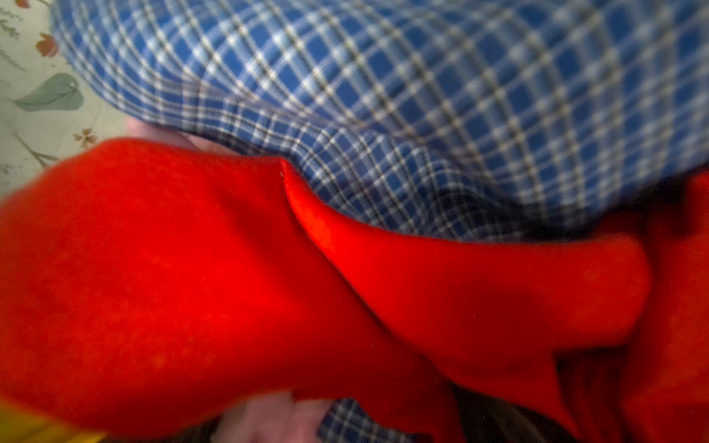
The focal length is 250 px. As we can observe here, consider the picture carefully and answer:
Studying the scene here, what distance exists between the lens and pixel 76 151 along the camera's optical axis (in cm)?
12.8

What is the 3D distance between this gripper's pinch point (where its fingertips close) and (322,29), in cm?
9.7

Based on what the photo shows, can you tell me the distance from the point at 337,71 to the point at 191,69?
0.036 meters

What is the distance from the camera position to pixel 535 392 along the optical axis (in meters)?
0.065

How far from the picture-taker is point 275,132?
0.235 feet

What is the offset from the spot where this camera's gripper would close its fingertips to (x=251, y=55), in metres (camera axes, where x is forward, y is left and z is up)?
(-0.039, 0.020, 0.084)

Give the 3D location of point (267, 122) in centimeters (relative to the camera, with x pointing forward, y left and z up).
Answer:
(7.0, 2.1, 2.5)

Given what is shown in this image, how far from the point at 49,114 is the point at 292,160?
149mm

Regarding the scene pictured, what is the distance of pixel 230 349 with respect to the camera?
6.4 centimetres

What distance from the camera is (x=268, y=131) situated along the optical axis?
7.2cm

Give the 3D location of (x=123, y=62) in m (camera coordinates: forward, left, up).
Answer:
(0.063, 0.056, 0.037)

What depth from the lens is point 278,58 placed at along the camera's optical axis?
0.055m

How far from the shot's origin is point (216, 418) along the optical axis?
76mm

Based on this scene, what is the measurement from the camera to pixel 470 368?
7.0 centimetres

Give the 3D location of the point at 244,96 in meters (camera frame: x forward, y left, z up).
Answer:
(0.062, 0.024, 0.028)

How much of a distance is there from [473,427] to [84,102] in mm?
220

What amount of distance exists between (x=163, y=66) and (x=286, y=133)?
32mm

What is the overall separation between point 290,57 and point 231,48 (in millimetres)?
14

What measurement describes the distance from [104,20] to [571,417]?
0.150m

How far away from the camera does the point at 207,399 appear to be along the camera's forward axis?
2.55 inches
